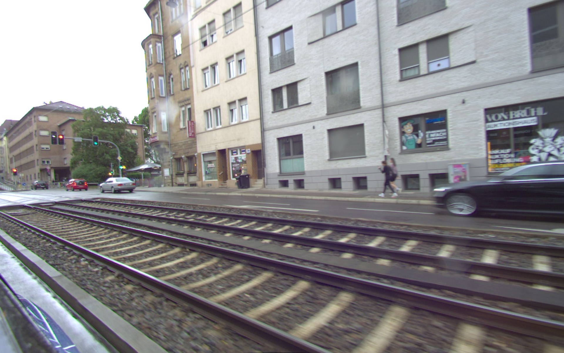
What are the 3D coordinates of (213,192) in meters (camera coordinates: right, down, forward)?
(-4.88, 1.23, 22.22)

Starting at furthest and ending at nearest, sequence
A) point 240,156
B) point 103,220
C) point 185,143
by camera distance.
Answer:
point 185,143, point 240,156, point 103,220

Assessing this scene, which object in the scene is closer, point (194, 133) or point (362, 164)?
point (362, 164)

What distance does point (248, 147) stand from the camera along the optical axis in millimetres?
22373

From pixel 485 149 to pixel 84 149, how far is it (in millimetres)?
62336

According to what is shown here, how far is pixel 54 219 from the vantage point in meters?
11.9

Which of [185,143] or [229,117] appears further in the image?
[185,143]

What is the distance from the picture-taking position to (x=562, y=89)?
1097 cm

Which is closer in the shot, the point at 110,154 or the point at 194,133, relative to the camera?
the point at 194,133

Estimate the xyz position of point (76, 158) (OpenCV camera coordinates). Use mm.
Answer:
(-37582, -3120, 54684)

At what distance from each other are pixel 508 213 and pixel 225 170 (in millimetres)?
20783

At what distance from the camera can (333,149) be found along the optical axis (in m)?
17.6

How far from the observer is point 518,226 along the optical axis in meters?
6.71

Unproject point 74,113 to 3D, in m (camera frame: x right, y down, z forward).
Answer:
(-51.14, -15.18, 73.84)

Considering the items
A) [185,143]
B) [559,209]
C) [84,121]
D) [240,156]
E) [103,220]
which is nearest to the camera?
[559,209]

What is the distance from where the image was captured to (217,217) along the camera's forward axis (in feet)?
33.2

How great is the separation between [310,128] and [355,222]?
38.1ft

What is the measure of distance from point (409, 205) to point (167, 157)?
2511 centimetres

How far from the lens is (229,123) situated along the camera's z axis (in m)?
23.9

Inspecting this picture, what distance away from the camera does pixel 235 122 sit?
77.3 feet

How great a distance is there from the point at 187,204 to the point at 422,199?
10.9 metres

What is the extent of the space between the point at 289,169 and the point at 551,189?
46.8 ft

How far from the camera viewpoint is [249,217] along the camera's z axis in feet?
30.3
